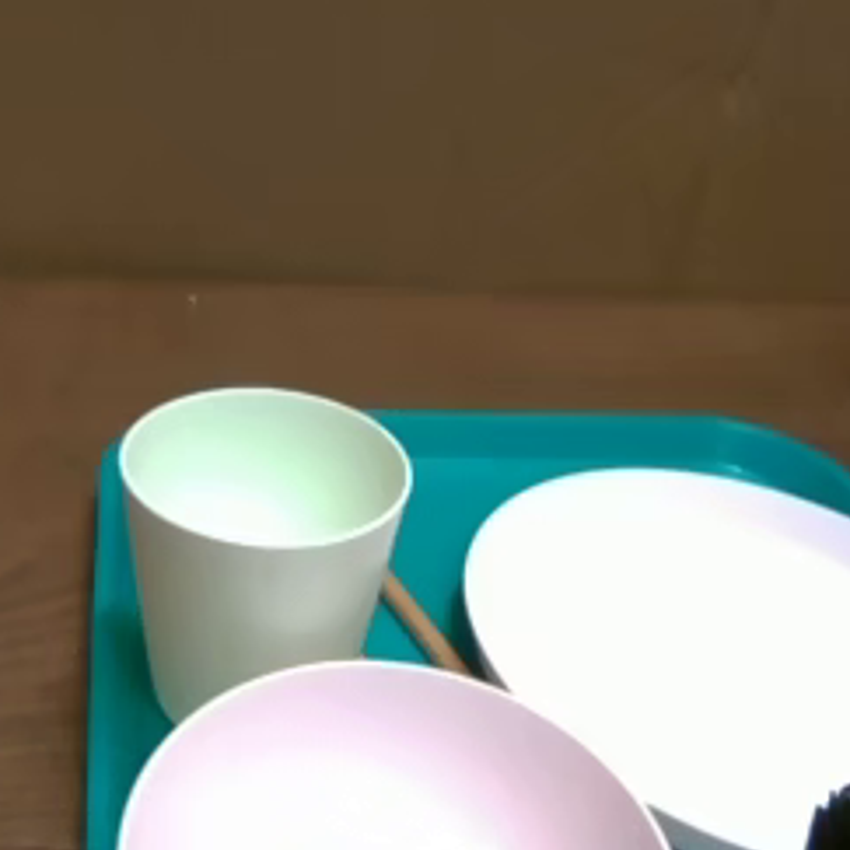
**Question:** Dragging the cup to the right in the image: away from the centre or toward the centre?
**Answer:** toward the centre

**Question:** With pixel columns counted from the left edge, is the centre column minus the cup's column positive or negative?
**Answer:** positive

